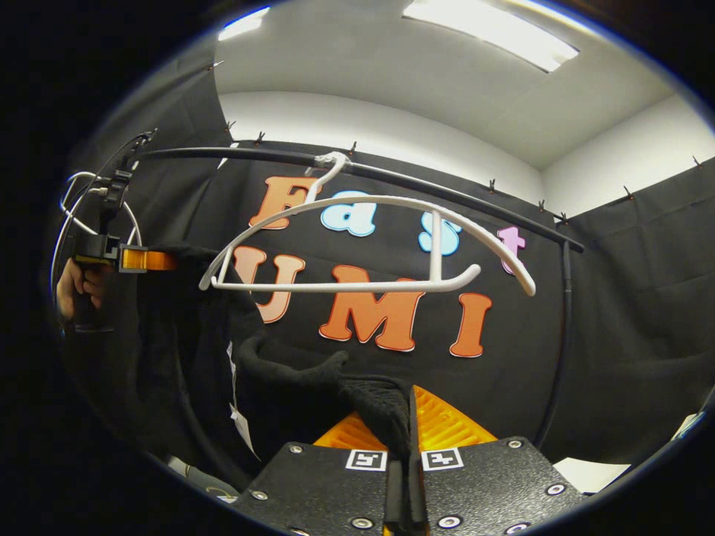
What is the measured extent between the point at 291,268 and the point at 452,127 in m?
2.617

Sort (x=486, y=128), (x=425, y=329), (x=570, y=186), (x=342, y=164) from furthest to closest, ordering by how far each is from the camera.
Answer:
(x=486, y=128)
(x=570, y=186)
(x=425, y=329)
(x=342, y=164)

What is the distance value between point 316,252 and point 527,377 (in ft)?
3.827

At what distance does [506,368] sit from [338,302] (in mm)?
801

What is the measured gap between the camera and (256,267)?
3.032 ft

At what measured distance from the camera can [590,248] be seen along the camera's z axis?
768 millimetres

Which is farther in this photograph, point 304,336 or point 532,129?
point 532,129

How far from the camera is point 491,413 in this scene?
0.753 metres

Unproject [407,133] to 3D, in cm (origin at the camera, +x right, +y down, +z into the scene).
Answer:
(44.4, -159.9, 207.1)

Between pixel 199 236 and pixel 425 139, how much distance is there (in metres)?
2.282

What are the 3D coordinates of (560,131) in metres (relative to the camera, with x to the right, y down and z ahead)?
(2.114, -1.797, 1.453)

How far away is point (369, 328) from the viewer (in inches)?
33.65

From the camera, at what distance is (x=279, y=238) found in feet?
3.137

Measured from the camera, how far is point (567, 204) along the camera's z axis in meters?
1.670

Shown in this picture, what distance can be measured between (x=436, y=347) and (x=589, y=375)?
80.4cm

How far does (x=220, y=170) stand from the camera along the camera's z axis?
37.94 inches

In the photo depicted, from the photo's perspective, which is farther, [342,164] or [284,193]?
[284,193]

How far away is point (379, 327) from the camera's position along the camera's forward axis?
0.857 metres

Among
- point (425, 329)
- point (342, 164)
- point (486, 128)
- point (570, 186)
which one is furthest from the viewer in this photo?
point (486, 128)

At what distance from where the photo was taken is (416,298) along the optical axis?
2.884ft

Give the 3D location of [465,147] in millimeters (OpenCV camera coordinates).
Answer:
(1125, -1559, 2125)

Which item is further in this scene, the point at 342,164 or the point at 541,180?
the point at 541,180

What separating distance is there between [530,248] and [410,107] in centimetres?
237.5
